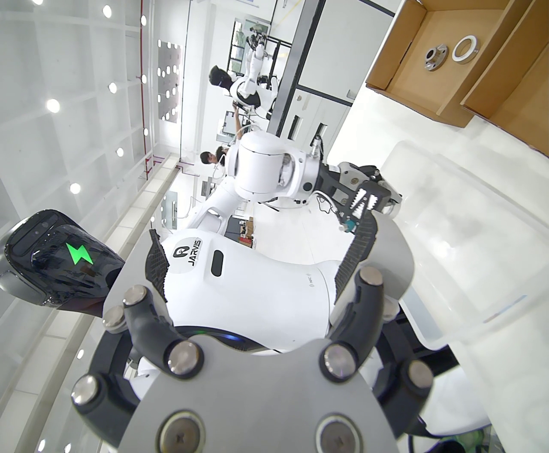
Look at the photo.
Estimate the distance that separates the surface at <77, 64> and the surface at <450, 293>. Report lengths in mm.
Approx. 4857 millimetres
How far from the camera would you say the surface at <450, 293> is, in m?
Approx. 0.321 metres
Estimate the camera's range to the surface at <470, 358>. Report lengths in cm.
Approx. 27.0 centimetres
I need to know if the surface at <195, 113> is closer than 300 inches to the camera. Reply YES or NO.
YES
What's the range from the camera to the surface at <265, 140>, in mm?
Approx. 309 millimetres
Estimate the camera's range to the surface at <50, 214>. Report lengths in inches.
Approx. 16.0 inches
